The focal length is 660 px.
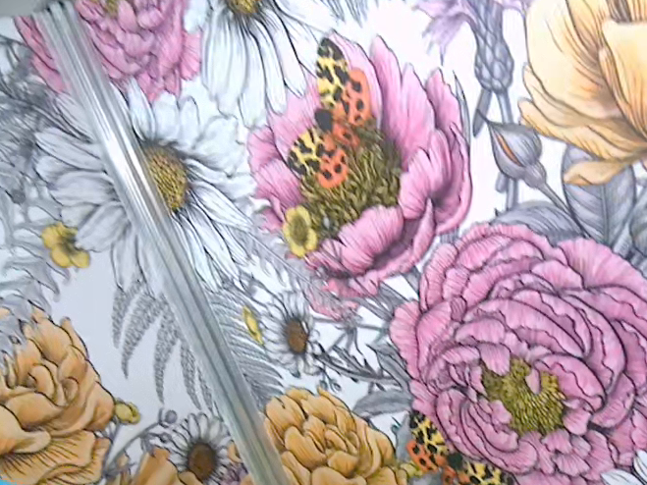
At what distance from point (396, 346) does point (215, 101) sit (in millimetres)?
375

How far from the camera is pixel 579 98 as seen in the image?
61.3cm

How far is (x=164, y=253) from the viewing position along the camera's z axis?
3.374 ft

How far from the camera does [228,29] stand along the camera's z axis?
2.762 feet

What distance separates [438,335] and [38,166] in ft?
1.90

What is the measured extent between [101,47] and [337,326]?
500 millimetres

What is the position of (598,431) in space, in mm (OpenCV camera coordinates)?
(297, 194, 687)

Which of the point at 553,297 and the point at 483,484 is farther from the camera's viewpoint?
the point at 483,484

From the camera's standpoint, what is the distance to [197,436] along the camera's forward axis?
3.272 feet

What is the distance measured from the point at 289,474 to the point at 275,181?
467 millimetres

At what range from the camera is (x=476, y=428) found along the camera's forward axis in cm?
79.0

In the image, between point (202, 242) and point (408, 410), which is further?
point (202, 242)

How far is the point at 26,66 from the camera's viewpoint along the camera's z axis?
3.134ft

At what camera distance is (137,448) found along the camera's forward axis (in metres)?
0.93

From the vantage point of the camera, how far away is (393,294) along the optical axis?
2.657 feet

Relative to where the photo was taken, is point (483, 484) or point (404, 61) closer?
point (404, 61)

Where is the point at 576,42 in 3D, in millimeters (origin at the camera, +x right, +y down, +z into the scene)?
(217, -153, 603)

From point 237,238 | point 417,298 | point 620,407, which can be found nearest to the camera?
point 620,407

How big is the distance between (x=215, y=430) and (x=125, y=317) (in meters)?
0.22

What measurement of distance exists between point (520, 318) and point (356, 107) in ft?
0.93

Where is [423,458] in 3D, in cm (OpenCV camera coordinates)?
(13.6, 27.8, 86.1)

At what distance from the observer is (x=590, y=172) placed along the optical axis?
62.4cm

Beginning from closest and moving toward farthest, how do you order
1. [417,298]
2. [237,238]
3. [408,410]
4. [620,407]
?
[620,407], [417,298], [408,410], [237,238]
